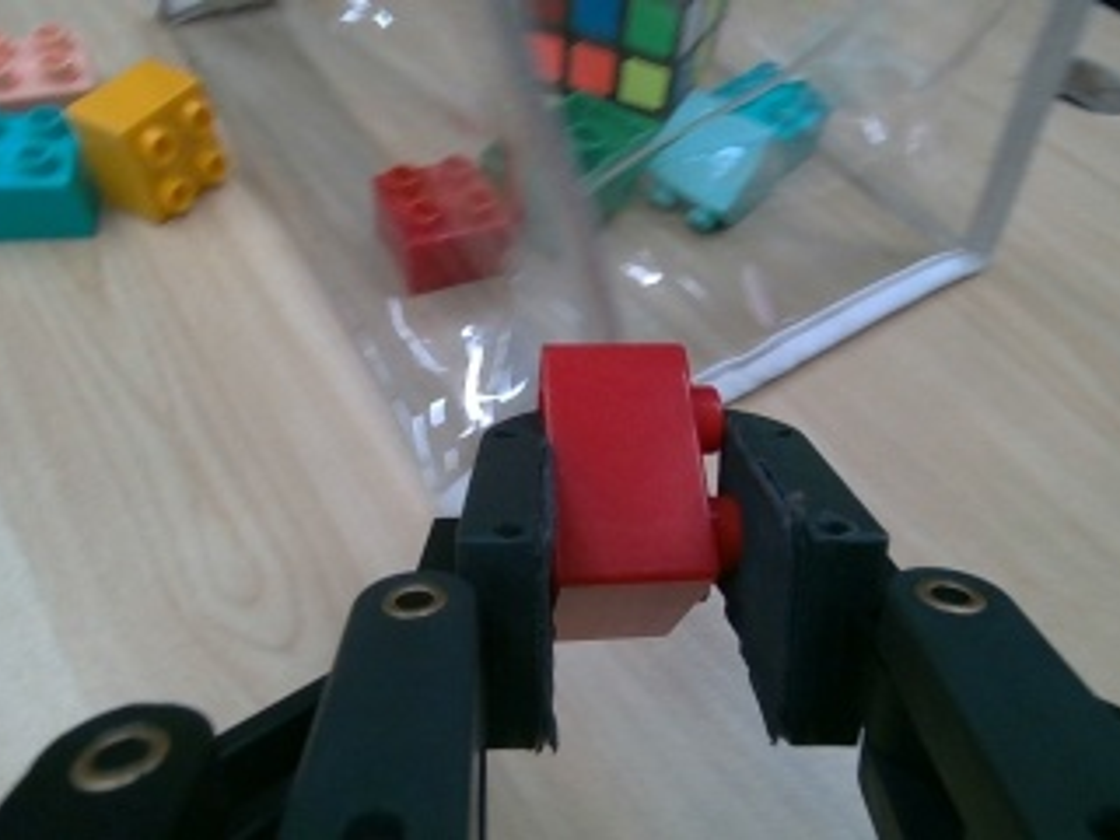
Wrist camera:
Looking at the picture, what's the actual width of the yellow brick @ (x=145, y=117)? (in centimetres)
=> 3.7cm
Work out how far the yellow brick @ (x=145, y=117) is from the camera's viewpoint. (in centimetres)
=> 20.4cm
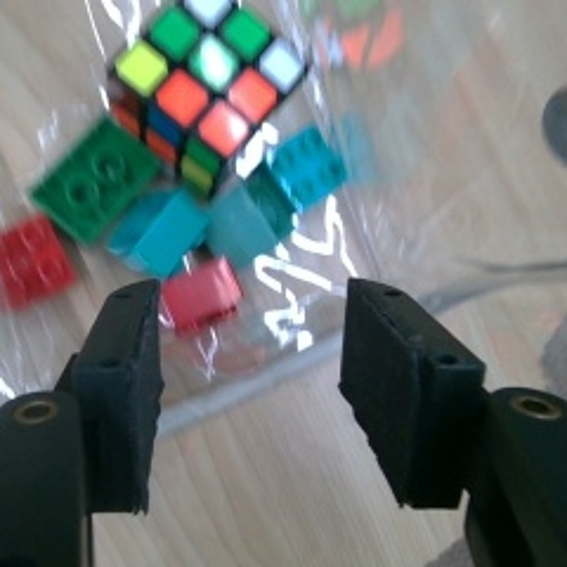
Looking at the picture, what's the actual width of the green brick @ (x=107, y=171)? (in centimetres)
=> 3.1cm
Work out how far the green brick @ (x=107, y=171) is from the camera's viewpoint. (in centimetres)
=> 21.5cm
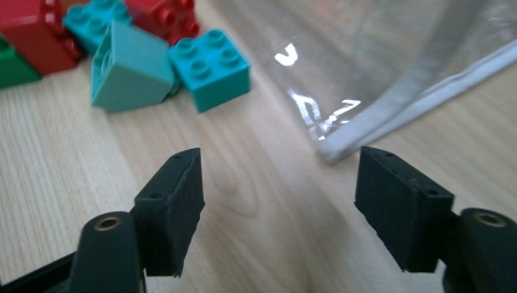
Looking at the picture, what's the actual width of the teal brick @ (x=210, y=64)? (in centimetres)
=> 3.1cm
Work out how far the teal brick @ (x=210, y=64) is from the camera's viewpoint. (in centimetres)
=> 13.1cm
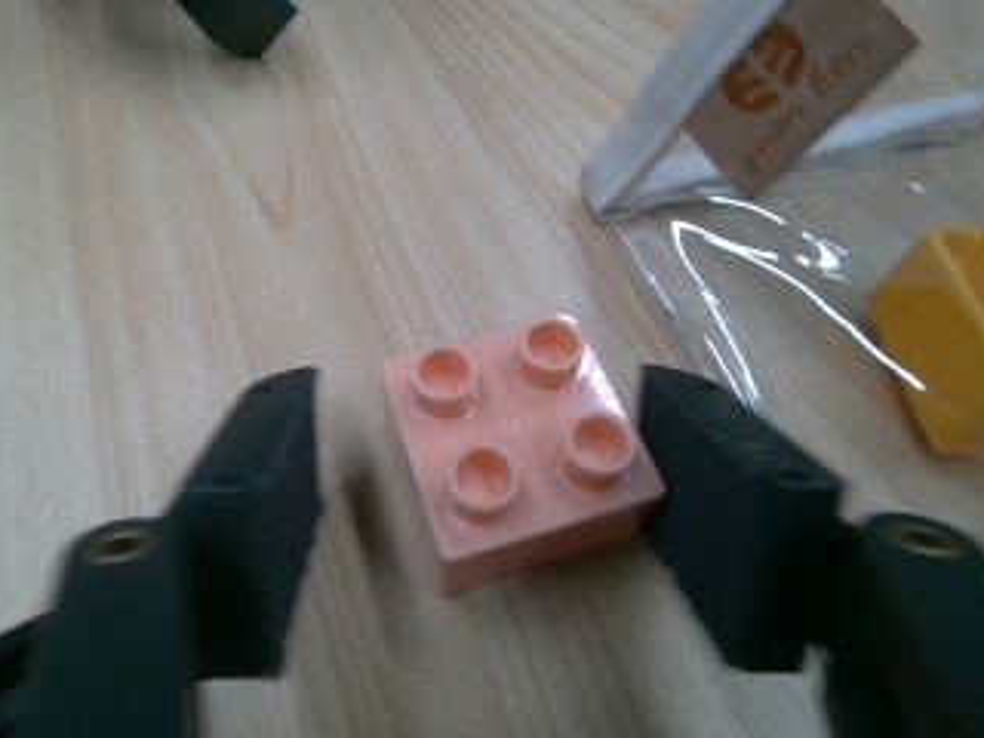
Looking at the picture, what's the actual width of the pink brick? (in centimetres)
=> 2.8cm
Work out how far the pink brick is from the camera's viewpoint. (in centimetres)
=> 8.7cm
